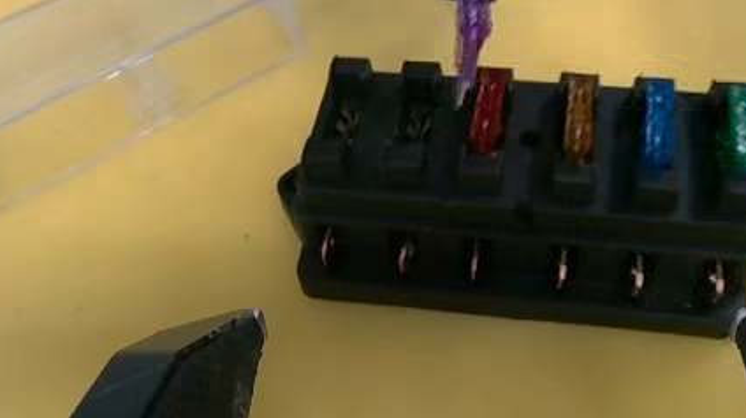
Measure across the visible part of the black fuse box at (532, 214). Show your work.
Real size ~ 5.3 cm
Edges: (523, 316), (545, 84)
Size in pixels = sqrt((545 - 523)**2 + (316 - 84)**2) = 233 px
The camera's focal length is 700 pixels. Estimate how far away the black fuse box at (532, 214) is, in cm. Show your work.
Distance from the camera = focal length * real size / size in pixels = 700 * 5.3 / 233 = 15.9 cm
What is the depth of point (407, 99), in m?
0.154
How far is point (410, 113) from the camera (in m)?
0.153
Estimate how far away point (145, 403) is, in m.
0.067
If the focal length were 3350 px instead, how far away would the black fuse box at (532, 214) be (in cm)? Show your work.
Distance from the camera = focal length * real size / size in pixels = 3350 * 5.3 / 233 = 76.2 cm
